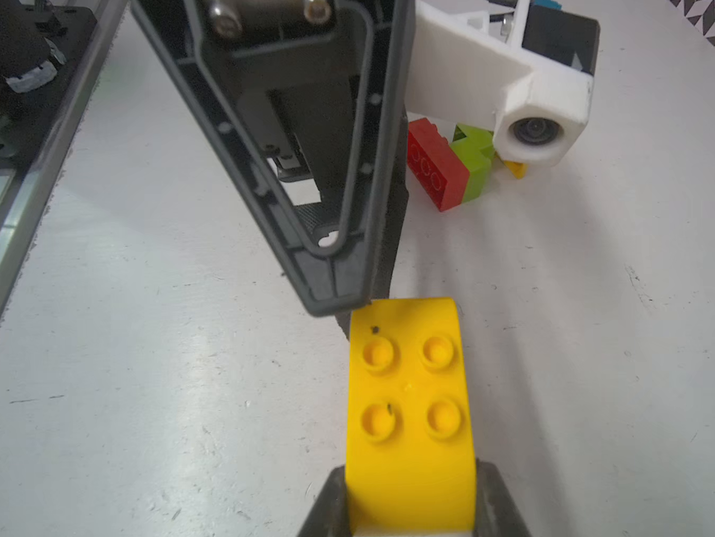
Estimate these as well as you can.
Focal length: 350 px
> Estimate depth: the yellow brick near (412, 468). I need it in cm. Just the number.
8.3
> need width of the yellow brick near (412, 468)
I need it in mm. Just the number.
30
